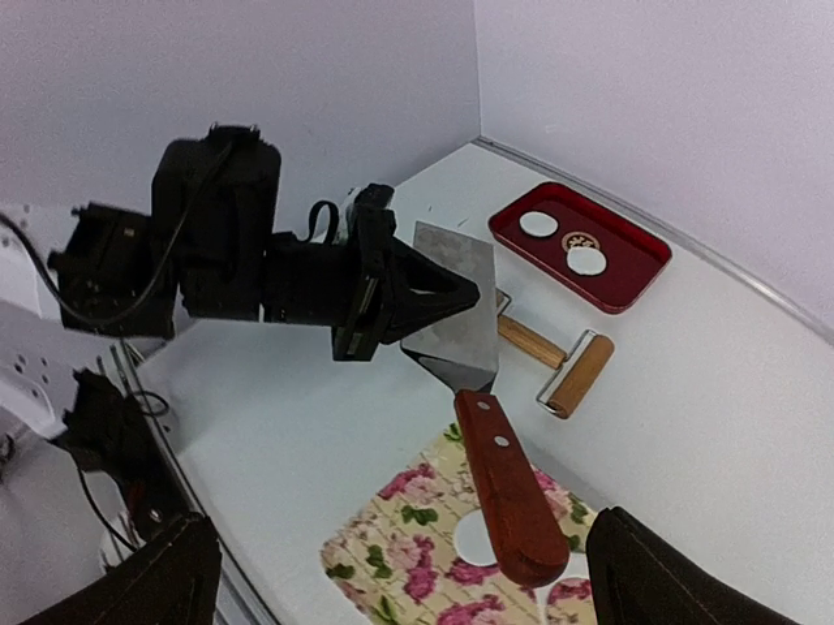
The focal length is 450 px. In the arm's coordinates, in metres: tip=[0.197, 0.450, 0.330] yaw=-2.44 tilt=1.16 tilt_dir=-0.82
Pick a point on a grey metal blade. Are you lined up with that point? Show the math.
Grey metal blade: pixel (456, 348)
Going straight down, the gripper lands at: (460, 603)
Gap right in the picture ≈ 0.012 m
Gap up in the picture ≈ 0.157 m
Picture right, in the arm's axes = (cos(yaw), sin(yaw)) = (cos(-2.44), sin(-2.44)) = (-0.764, -0.645)
Picture up, in the arm's axes = (-sin(yaw), cos(yaw)) = (0.645, -0.764)
Move = gap right × picture right + gap up × picture up = 0.012 × (-0.764, -0.645) + 0.157 × (0.645, -0.764) = (0.092, -0.128) m
Target = tip + move = (0.197, 0.450) + (0.092, -0.128) = (0.289, 0.322) m
Length of the move = √(0.092² + (-0.128)²) = 0.158 m
Lined up (within 0.02 m)? 0.158 ≥ 0.02, so no
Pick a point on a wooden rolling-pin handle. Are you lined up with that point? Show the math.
Wooden rolling-pin handle: pixel (589, 365)
Going straight down, the gripper lands at: (460, 603)
Gap right in the picture ≈ 0.155 m
Gap up in the picture ≈ 0.227 m
Picture right, in the arm's axes = (cos(yaw), sin(yaw)) = (cos(-2.44), sin(-2.44)) = (-0.764, -0.645)
Picture up, in the arm's axes = (-sin(yaw), cos(yaw)) = (0.645, -0.764)
Move = gap right × picture right + gap up × picture up = 0.155 × (-0.764, -0.645) + 0.227 × (0.645, -0.764) = (0.028, -0.273) m
Target = tip + move = (0.197, 0.450) + (0.028, -0.273) = (0.225, 0.177) m
Length of the move = √(0.028² + (-0.273)²) = 0.274 m
Lined up (within 0.02 m)? 0.274 ≥ 0.02, so no
